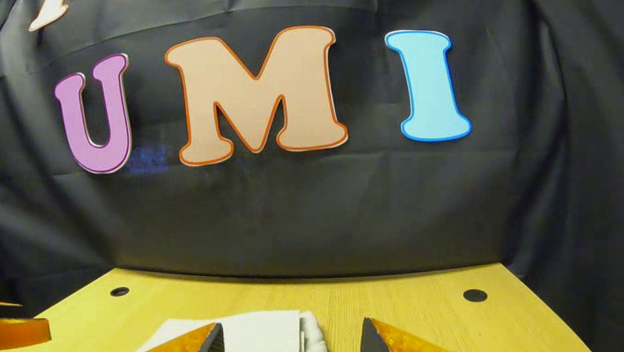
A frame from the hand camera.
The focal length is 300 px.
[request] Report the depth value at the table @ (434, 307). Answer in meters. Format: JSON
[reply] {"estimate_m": 0.504}
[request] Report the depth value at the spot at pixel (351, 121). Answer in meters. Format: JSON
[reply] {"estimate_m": 0.609}
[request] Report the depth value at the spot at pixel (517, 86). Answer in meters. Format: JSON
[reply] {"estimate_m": 0.558}
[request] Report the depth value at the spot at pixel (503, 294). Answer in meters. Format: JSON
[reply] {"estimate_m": 0.492}
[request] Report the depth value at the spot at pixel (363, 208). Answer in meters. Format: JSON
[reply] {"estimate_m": 0.639}
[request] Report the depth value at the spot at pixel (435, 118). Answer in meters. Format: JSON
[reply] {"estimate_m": 0.592}
